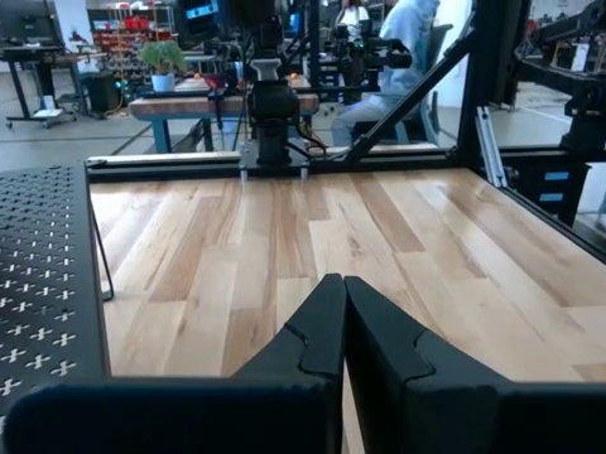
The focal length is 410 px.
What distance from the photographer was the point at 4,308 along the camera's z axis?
168 mm

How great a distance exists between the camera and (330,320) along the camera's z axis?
0.078 metres

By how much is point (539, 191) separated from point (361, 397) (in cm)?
85.1

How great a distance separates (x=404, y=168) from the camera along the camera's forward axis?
0.774m

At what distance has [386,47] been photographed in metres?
1.749

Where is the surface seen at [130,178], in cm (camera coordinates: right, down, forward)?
(-32.0, -9.0, 76.1)

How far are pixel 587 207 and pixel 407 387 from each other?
11.663 ft

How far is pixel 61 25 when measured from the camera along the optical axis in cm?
459.4

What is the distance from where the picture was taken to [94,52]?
15.317ft

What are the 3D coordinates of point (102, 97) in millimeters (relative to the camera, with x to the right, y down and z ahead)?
(-2439, -1578, 4993)

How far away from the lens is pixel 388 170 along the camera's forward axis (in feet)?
2.521

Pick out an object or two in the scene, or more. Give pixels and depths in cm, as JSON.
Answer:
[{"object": "bare table", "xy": [405, 252], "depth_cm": 48.3}]

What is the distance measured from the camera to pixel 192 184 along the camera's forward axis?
28.88 inches

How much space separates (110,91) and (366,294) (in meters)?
5.714

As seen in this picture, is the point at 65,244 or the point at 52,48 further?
the point at 52,48

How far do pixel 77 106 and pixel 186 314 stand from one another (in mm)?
5755

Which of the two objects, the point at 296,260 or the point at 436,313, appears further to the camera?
the point at 296,260

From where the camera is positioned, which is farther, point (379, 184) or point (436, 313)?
point (379, 184)
